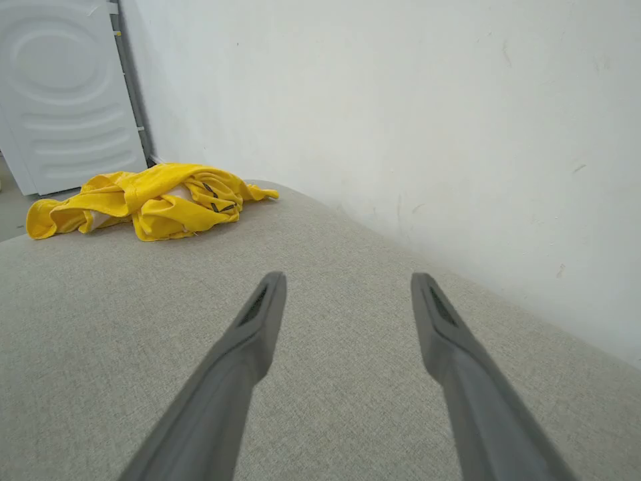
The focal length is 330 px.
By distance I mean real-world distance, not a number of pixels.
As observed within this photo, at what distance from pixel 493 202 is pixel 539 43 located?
7.41 inches

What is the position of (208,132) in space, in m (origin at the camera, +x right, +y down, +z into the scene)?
(-0.362, -0.350, 1.098)

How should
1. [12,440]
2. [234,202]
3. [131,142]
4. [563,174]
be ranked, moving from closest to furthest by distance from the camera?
[12,440] < [563,174] < [234,202] < [131,142]

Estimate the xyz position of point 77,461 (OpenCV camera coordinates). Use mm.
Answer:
(-138, 125, 192)

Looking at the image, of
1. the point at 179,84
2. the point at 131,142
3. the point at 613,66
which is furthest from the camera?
the point at 131,142

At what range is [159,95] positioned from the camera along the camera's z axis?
137.2cm

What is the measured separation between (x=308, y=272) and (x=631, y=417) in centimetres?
28.5

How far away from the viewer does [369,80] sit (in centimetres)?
52.3

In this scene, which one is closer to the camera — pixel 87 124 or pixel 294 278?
pixel 294 278

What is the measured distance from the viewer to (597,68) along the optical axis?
0.291 meters

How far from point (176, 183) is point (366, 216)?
353 mm

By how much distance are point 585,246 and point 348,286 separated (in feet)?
0.927

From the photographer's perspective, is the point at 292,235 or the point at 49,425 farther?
the point at 292,235

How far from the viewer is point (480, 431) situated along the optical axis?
0.058m

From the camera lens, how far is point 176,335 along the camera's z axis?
265 millimetres

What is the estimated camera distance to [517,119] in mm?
367

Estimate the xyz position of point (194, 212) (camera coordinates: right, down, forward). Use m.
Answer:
(-0.142, -0.032, 0.387)

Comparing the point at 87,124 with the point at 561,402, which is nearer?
the point at 561,402

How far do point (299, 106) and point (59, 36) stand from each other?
1.156 m

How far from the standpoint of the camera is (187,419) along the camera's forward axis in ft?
0.206

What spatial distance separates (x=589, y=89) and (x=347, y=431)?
0.384 m

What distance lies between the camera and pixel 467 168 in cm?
43.9

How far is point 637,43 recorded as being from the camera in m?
0.261
